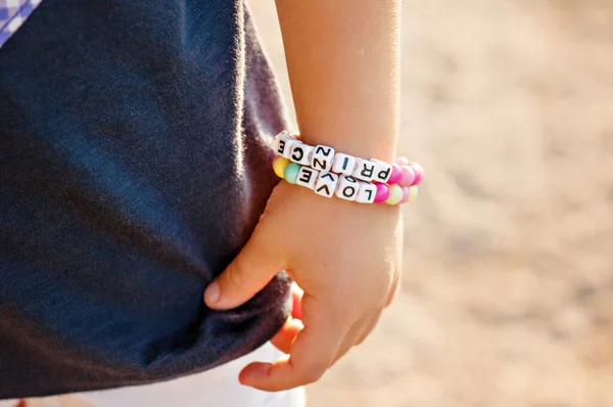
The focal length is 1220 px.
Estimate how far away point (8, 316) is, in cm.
40.0
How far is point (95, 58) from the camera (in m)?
0.374
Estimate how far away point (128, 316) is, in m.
0.425
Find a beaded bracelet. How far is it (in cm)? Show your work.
Pixel: (344, 173)
Edge pixels: (276, 157), (417, 189)
Apparent size = sqrt((417 - 276)^2 + (189 - 157)^2) = 145 px
Actual size ≈ 4.9 cm
Distance from the camera = focal length * actual size / apparent size = 1220 * 4.9 / 145 = 41.2 cm
